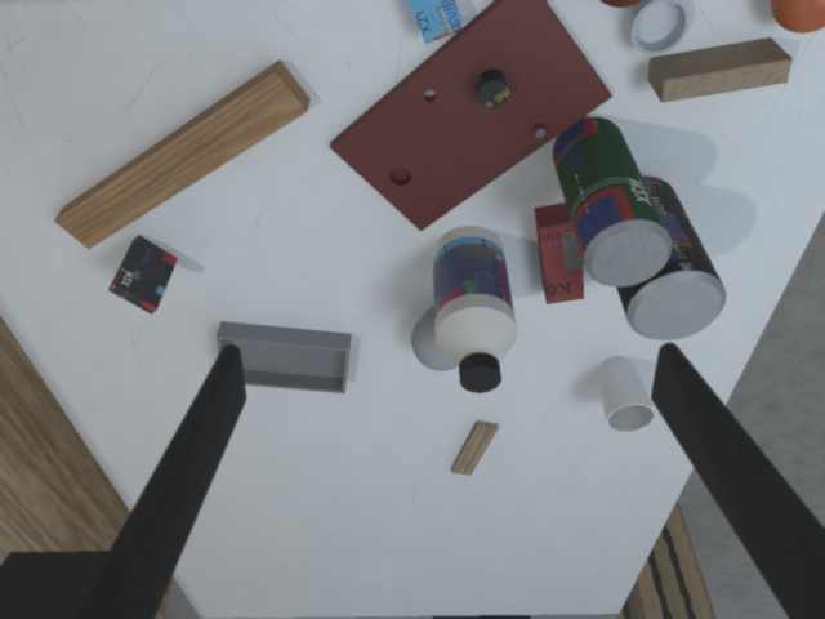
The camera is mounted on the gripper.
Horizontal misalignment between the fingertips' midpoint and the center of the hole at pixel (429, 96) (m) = 0.082
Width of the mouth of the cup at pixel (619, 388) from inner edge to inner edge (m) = 0.043
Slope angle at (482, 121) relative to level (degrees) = 0
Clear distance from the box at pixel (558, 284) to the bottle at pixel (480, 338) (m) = 0.029
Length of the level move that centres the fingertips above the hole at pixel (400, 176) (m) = 0.148
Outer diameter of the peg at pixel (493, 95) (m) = 0.021
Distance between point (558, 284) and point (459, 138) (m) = 0.157
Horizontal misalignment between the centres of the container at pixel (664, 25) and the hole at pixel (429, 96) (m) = 0.155
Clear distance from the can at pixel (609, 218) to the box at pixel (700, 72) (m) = 0.035
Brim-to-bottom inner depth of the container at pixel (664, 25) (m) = 0.012
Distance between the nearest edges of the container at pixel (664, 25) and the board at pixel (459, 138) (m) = 0.029
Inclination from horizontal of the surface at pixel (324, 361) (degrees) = 0
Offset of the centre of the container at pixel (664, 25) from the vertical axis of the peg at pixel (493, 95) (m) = 0.112
